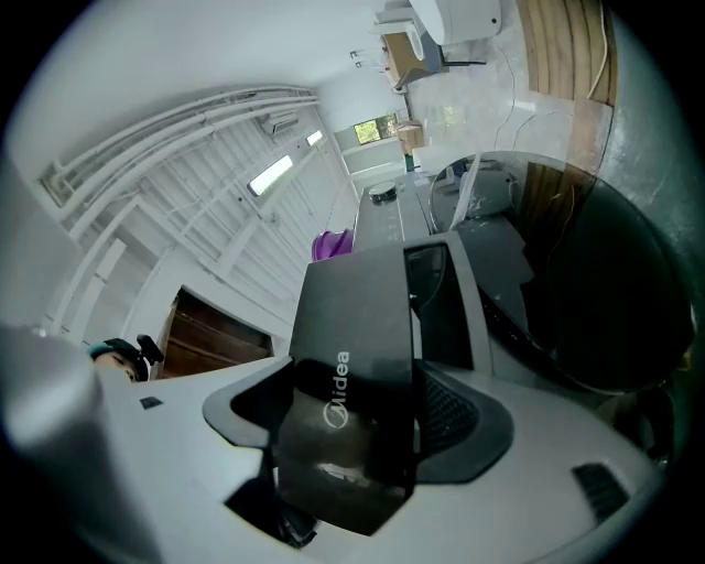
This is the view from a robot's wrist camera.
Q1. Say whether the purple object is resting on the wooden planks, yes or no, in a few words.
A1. No, it isn't.

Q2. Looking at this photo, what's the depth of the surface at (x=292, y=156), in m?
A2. 2.80 metres.

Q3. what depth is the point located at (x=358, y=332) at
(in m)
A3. 0.10 metres.

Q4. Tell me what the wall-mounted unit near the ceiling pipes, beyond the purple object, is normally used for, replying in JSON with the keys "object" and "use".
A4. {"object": "air conditioner", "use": "cooling the air in a room"}

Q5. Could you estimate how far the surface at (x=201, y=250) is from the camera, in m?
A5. 1.34 metres.

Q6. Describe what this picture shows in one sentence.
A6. A sideways fisheye view shows a dark box-like part with a brand logo on a pale gripper body, in front of a front-loading appliance with a large round dark glass door, in a white room with exposed ceiling pipes.

